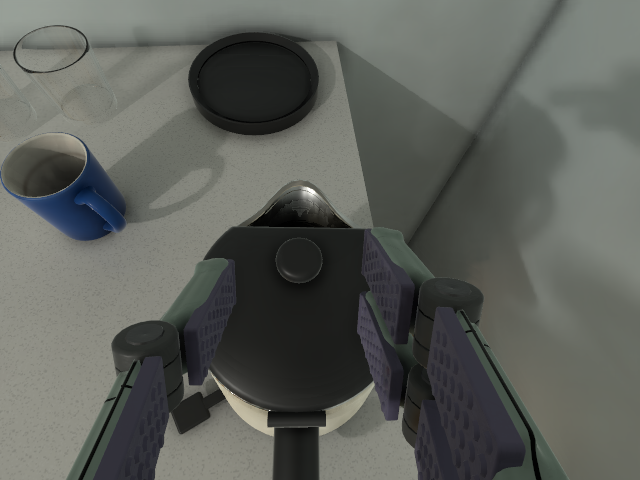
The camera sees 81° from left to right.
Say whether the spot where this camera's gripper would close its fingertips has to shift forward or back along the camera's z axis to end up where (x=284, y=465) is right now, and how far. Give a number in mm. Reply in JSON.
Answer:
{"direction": "forward", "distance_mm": 54}

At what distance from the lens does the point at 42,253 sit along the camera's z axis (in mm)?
420

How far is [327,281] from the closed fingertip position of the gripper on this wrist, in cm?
7.7

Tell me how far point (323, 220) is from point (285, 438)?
133 millimetres

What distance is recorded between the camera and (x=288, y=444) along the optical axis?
0.612 ft

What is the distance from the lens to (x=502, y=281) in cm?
80.6

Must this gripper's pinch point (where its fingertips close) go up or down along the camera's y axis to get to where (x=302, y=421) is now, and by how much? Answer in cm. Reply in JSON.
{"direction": "down", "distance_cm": 6.5}

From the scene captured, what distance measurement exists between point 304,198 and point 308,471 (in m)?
0.156

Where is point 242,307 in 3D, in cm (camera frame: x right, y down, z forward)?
(-4.1, 3.5, 19.7)

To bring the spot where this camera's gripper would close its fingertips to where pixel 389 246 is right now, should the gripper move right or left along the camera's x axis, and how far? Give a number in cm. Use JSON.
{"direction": "right", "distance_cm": 2.9}

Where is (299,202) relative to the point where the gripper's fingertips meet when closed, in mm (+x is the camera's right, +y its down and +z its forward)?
(-6, -47, 125)

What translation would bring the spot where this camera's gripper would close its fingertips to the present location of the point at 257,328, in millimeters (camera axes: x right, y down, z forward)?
(-25, 24, 64)

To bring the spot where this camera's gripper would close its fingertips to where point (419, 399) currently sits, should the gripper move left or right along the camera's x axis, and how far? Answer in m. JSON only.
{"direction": "right", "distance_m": 0.033}

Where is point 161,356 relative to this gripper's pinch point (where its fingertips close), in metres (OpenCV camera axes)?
(-0.030, 0.005, -0.041)

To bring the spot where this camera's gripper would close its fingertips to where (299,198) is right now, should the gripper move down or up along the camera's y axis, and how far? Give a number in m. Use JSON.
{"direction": "up", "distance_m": 0.050}

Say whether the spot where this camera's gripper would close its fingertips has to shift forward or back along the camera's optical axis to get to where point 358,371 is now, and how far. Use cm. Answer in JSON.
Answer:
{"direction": "forward", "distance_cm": 6.1}

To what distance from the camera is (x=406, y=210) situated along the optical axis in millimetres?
1156

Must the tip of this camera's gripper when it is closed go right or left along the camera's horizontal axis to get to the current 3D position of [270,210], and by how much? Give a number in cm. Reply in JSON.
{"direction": "left", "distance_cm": 2.5}

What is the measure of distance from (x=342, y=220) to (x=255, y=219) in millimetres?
54

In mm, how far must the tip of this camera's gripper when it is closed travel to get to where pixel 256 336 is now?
73
